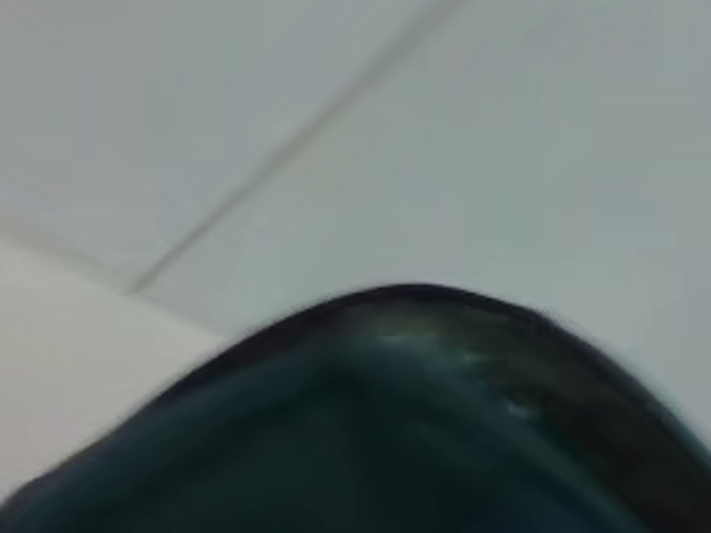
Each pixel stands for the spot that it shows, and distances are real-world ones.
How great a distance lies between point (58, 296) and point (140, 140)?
0.06m

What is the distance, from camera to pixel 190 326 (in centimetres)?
61.0

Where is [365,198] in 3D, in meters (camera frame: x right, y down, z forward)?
(0.003, -0.025, 0.604)

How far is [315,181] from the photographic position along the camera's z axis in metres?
0.59

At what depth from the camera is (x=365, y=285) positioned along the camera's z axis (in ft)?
2.11

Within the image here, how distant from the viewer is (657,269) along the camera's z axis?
0.70 metres

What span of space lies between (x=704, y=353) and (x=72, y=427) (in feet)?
1.17

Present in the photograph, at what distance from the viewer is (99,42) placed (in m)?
0.51

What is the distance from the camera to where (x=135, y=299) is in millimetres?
590

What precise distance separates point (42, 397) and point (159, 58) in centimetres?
11.0

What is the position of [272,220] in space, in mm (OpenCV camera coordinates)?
(-30, -17, 597)

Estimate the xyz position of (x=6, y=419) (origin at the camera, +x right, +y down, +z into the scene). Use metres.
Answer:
(-0.099, 0.043, 0.478)

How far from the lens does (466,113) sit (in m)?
0.59

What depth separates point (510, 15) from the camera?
555mm

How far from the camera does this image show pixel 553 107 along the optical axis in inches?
23.57
